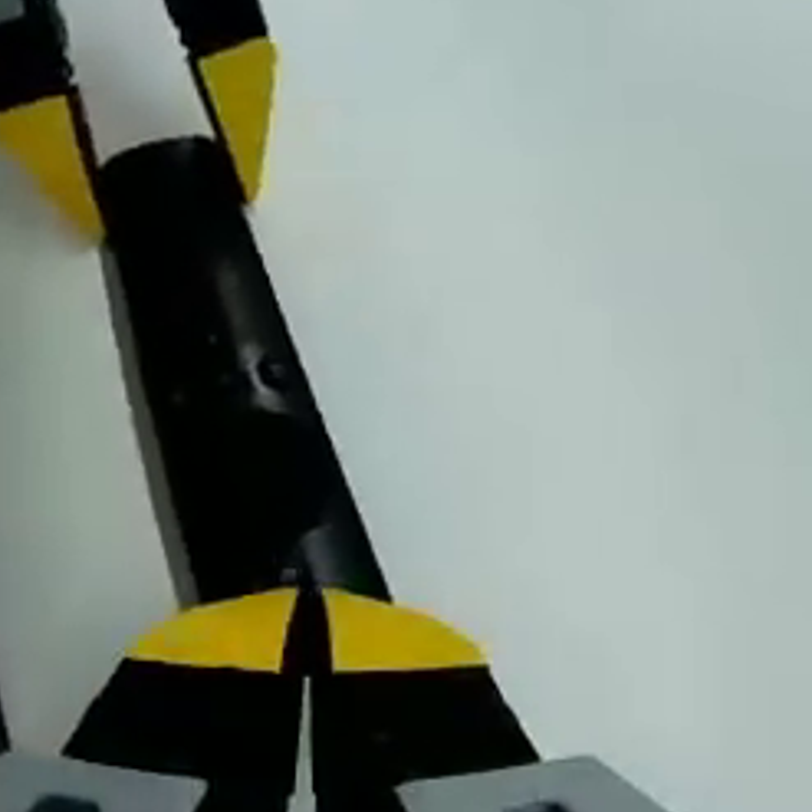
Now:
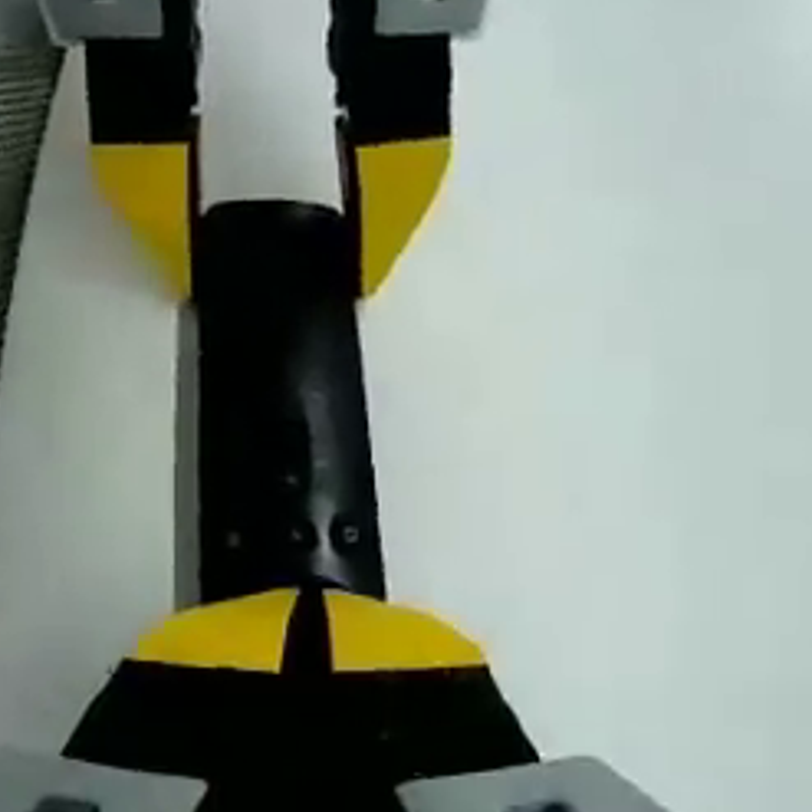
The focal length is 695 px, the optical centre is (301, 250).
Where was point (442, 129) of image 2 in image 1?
[259, 31]
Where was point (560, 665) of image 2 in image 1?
[526, 487]
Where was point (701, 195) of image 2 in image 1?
[560, 60]
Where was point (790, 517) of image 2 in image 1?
[726, 310]
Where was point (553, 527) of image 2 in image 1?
[481, 363]
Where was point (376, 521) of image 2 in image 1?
[306, 386]
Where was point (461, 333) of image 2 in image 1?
[353, 221]
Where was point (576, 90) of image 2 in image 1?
[423, 5]
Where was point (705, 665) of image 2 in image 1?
[680, 461]
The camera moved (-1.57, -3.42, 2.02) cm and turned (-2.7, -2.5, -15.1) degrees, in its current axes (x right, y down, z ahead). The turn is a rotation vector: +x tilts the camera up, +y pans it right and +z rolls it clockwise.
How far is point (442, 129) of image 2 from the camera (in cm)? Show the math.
Same point in image 1: (259, 31)
Lens distortion: too large to triangulate
Estimated depth ≈ 14.8 cm
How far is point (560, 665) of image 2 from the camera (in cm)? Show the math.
Same point in image 1: (526, 487)
Lens distortion: too large to triangulate
Estimated depth ≈ 13.1 cm
